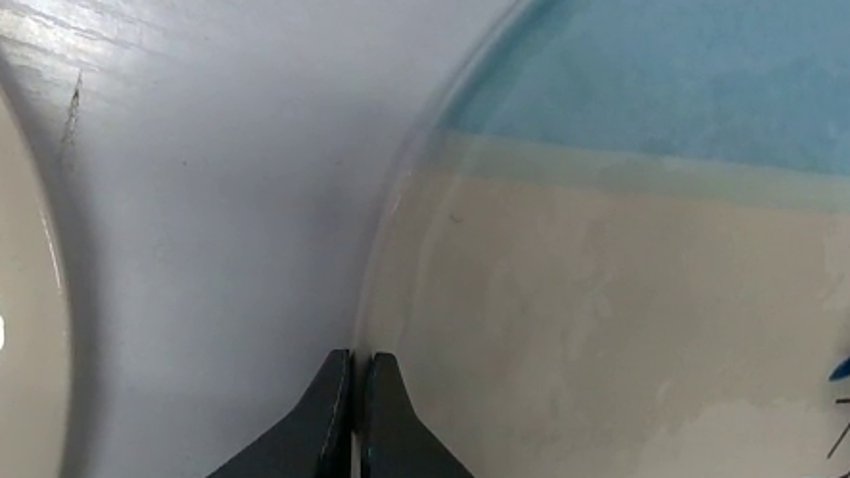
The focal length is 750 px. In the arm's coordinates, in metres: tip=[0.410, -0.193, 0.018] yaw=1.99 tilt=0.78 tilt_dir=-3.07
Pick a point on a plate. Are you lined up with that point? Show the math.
Plate: pixel (699, 214)
Where the gripper would land if lowered straight down: (355, 359)
Offset right in the picture: about 0.077 m
Offset up in the picture: about 0.029 m
Picture right, in the arm's axes = (cos(yaw), sin(yaw)) = (cos(1.99), sin(1.99)) = (-0.407, 0.913)
Picture up, in the arm's axes = (-sin(yaw), cos(yaw)) = (-0.913, -0.407)
Move = offset right * picture right + offset up * picture up = 0.077 * (-0.407, 0.913) + 0.029 * (-0.913, -0.407) = (-0.058, 0.058) m
Goal = tip + move = (0.410, -0.193) + (-0.058, 0.058) = (0.352, -0.135) m
Distance to move = sqrt((-0.058)^2 + 0.058^2) = 0.082 m
Lined up (within 0.02 m)? 0.082 >= 0.02, so no
